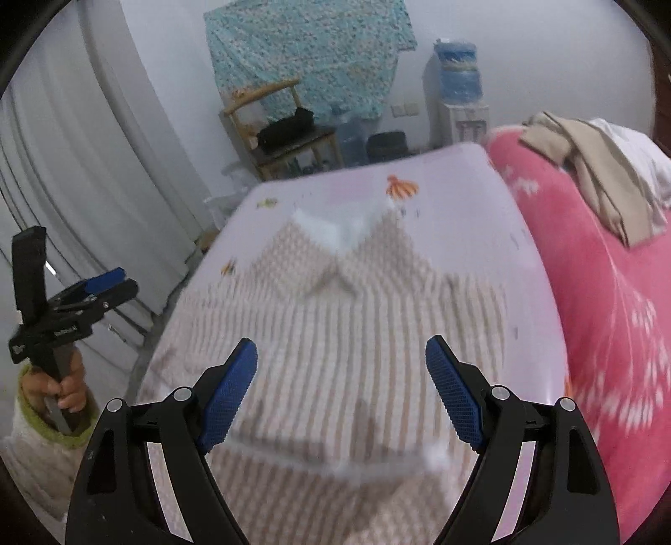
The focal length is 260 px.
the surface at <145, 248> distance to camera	1092mm
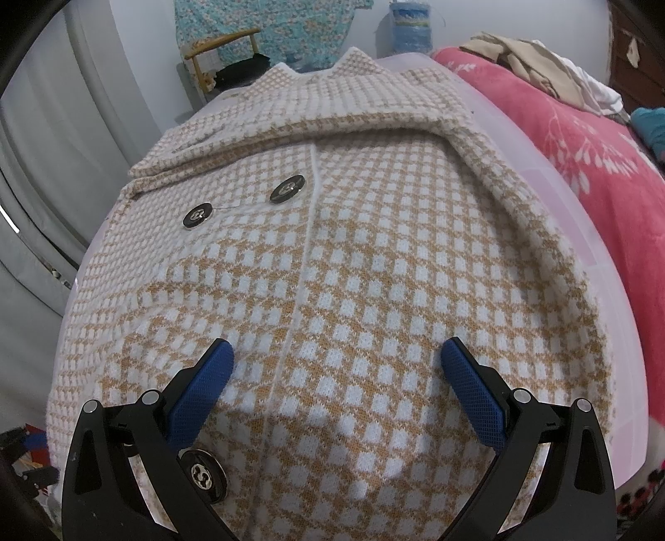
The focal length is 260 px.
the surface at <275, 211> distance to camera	152mm
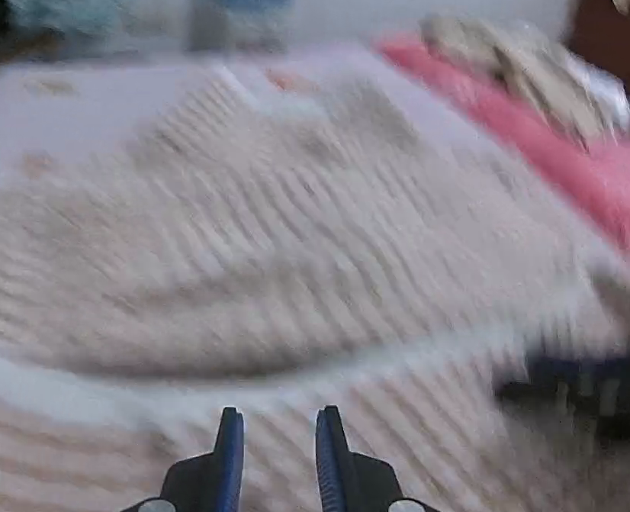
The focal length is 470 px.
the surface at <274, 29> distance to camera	1567mm
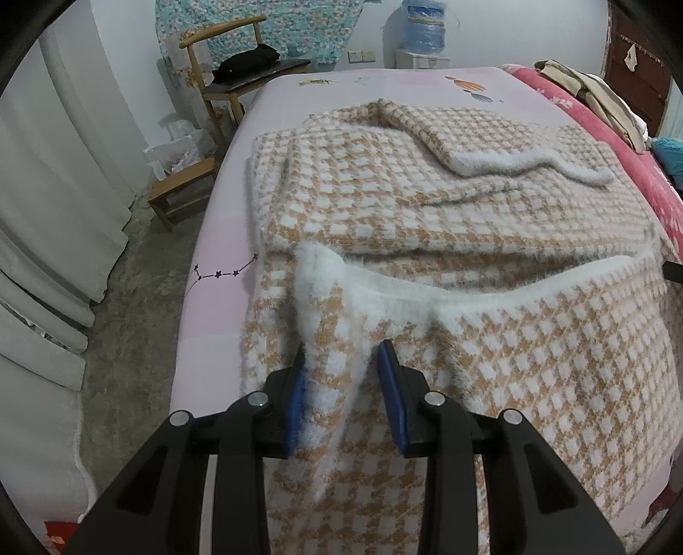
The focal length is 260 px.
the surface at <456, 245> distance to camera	121mm
